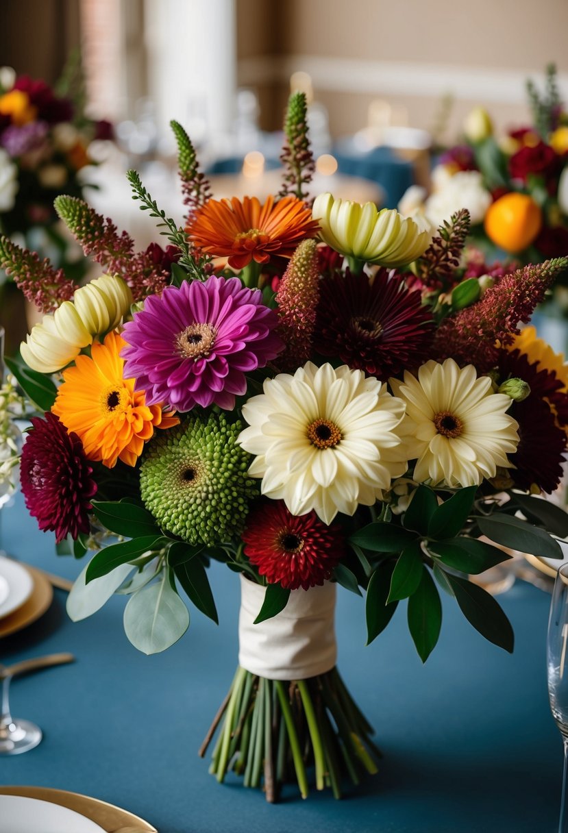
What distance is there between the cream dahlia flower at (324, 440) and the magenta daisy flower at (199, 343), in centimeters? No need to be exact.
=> Close to 10 cm.
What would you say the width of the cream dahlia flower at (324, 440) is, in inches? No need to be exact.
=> Close to 4 in.
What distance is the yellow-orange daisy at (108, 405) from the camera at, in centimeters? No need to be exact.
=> It's roughly 92 cm from the lens.
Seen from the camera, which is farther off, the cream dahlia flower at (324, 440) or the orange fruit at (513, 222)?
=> The orange fruit is farther.
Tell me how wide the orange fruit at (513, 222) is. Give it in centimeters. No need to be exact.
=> Something like 6 cm.
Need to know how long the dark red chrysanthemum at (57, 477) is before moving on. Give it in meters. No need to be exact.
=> Somewhere around 0.08 m.
